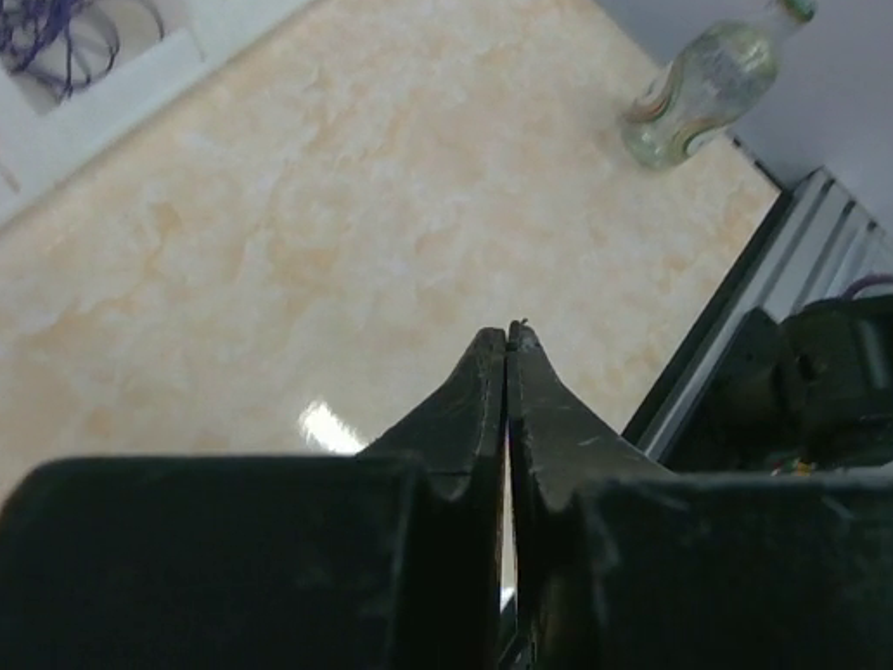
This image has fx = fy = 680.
quick depth q: does the small bottle need to go farther from the cam or closer to the cam to get to the white compartmented plastic tray at [11, 142]?
1: farther 2: closer

2

Is the white compartmented plastic tray at [11, 142] positioned left of the gripper?
1: No 2: Yes

2

Relative to the white compartmented plastic tray at [11, 142], which way is the small bottle in the photo: right or left?
1: right 2: left

1

